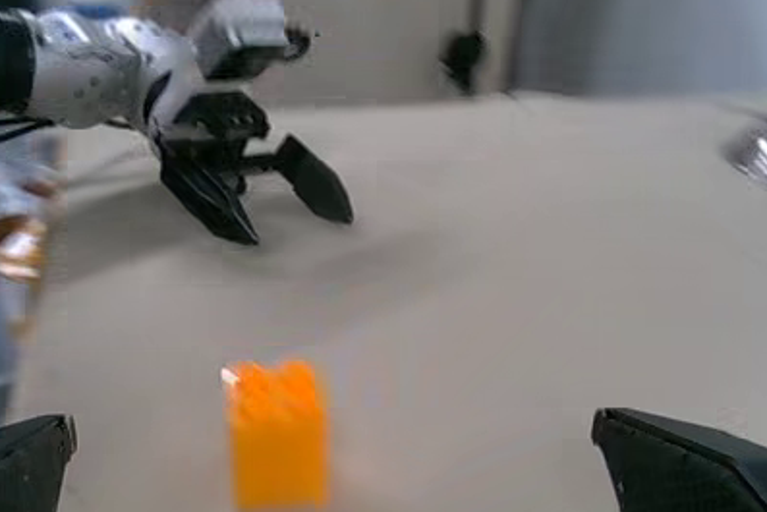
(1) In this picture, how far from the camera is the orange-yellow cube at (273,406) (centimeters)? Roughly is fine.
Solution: approximately 25 cm
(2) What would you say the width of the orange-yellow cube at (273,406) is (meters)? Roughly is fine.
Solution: approximately 0.03 m
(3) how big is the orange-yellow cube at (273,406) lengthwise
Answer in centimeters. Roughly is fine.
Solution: approximately 5 cm
